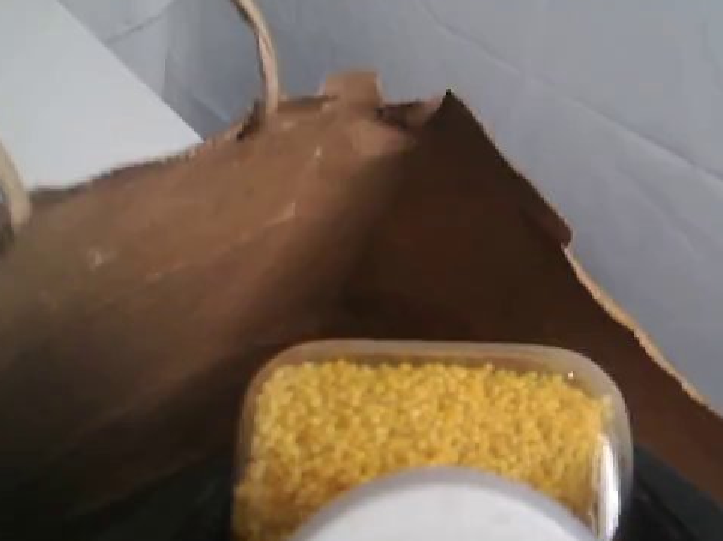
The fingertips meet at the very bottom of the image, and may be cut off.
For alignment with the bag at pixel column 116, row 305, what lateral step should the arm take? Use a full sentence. The left/right gap between the gripper fingers and the bag at pixel column 116, row 305 measures 3.2 inches left.
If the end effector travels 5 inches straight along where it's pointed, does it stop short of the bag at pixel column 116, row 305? No
